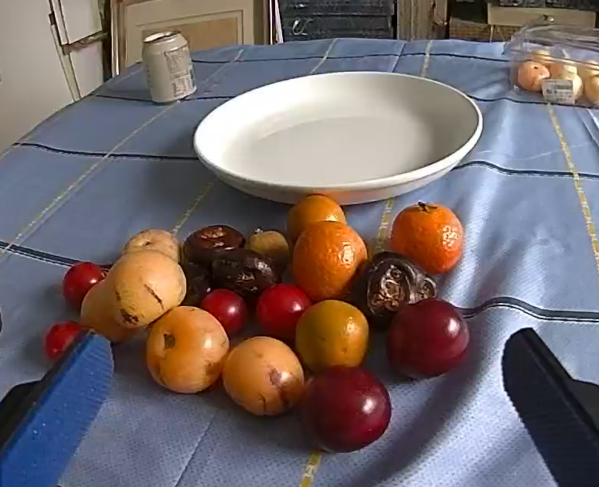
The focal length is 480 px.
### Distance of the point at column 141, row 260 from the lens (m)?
0.236 m

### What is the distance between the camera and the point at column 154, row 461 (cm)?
20.6 cm

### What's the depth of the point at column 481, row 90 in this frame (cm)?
51.3 cm

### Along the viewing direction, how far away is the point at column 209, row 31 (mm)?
1422 mm

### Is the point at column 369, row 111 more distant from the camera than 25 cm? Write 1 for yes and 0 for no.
1

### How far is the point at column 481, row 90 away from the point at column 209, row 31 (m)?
1.161 m

